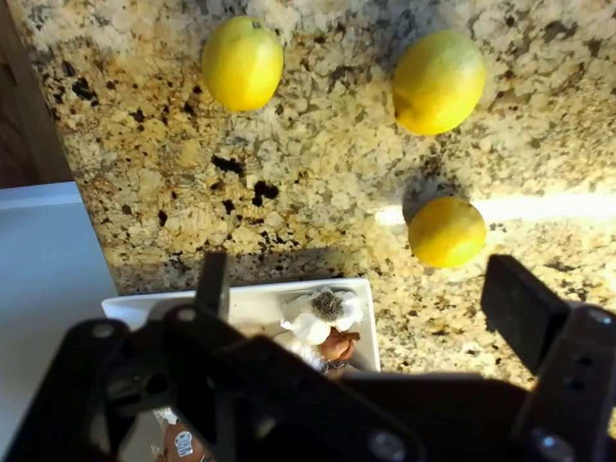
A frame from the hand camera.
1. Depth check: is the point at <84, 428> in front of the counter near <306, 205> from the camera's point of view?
yes
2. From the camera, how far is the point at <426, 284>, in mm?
470 mm
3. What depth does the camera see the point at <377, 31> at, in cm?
35.3 cm
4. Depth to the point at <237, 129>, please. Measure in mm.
396 mm
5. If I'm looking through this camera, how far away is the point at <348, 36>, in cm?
35.6 cm
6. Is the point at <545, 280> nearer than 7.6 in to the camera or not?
no
